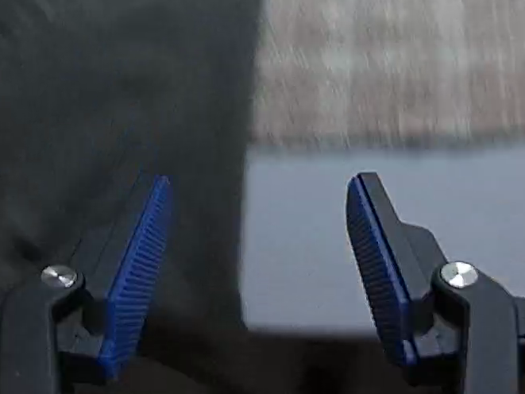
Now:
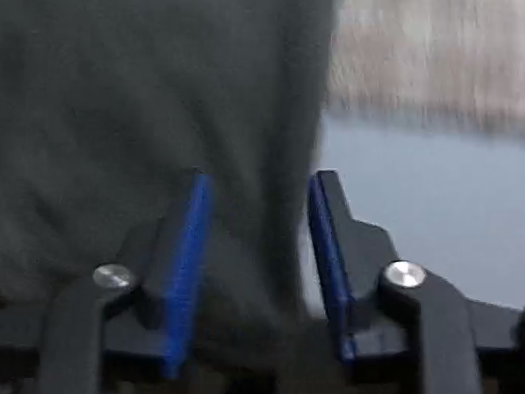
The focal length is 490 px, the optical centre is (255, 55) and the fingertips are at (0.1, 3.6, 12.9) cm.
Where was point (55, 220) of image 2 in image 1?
[35, 258]
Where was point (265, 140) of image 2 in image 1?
[200, 184]
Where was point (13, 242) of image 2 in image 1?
[4, 277]
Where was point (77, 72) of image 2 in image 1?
[46, 145]
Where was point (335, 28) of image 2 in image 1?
[258, 76]
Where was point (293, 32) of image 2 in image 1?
[224, 84]
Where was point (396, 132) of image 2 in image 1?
[321, 160]
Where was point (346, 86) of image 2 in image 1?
[271, 127]
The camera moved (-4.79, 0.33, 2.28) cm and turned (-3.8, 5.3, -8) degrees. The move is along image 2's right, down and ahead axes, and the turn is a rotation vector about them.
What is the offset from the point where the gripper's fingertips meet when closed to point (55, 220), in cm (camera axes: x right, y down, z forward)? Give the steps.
Same point in image 1: (35, 258)
Lens distortion: too large to triangulate
Estimated depth ~ 16.3 cm
Right of the camera ~ -7.4 cm
Down from the camera ~ 6.1 cm
From the fingertips = (right, down, depth) - fingertips = (-7.4, 6.1, 16.3) - (0.1, 3.6, 12.9) = (-7.5, 2.5, 3.4) cm
Between the fingers? no
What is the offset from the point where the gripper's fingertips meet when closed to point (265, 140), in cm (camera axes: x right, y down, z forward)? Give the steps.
Same point in image 1: (200, 184)
Lens distortion: small
Without the rotation = (200, 184) rotated by (3.8, -5.3, 8) degrees = (139, 140)
Disparity in x = 139 - 265 = -126 px
Pixels from centre = 139 - 255 = -116 px
Depth = (focal length * move right - pixels from centre * move ahead) / disparity = (490 * (-4.79) - (-116) * 2.28) / (-126) = (-2347.1 - (-264.48)) / (-126) = -2082.62 / (-126) = 16.5 cm
Right of the camera = (x - centre x) * depth / focal length = (265 - 255) * 16.5 / 490 = 0.3 cm
Down from the camera = (y - centre y) * depth / focal length = (140 - 55) * 16.5 / 490 = 2.9 cm
From the fingertips = (right, down, depth) - fingertips = (0.3, 2.9, 16.5) - (0.1, 3.6, 12.9) = (0.2, -0.7, 3.6) cm
Between the fingers? no
